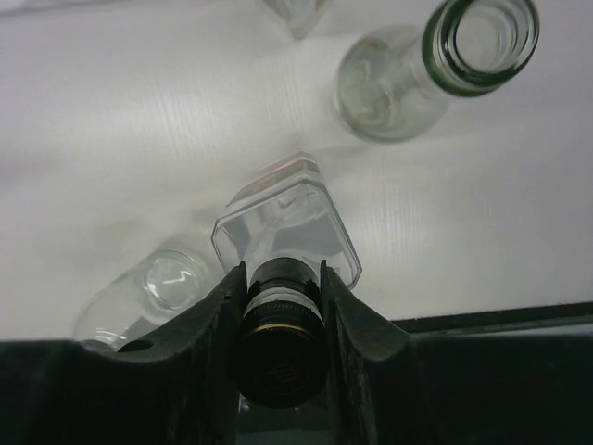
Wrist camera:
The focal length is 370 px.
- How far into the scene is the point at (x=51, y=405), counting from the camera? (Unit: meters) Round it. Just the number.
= 0.03
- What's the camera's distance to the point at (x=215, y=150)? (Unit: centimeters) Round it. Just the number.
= 42
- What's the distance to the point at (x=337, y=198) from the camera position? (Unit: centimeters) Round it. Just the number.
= 42
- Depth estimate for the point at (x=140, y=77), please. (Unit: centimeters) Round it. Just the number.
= 40
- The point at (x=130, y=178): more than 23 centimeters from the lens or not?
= yes
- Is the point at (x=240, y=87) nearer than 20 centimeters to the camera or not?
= no
